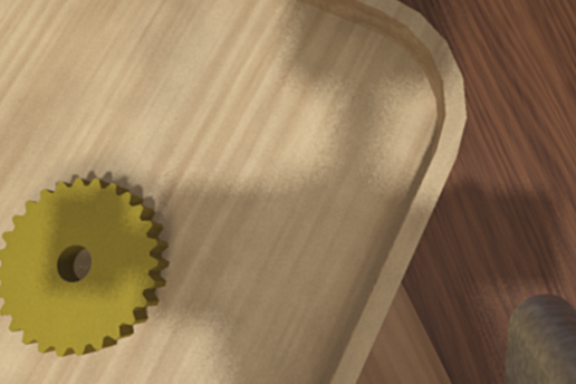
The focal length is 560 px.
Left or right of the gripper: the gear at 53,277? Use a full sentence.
Compared with the jaws, the gear at 53,277 is off to the left.
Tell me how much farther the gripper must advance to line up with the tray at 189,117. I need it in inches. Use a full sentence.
Along the tool axis, the tray at 189,117 sits beyond the tool tip by 4.4in.
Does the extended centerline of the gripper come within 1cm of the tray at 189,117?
no
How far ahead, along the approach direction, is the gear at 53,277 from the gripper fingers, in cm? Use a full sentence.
Along the gripper's pointing direction, the gear at 53,277 lies ahead of the fingertips by 7.8cm.
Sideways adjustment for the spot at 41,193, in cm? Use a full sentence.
To be in line with the spot at 41,193, the fingertips should slide 7.7cm to the left.
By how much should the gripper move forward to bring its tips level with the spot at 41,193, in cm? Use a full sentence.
In the gripper's forward direction, the gap from the tips to the spot at 41,193 measures 9.2cm.
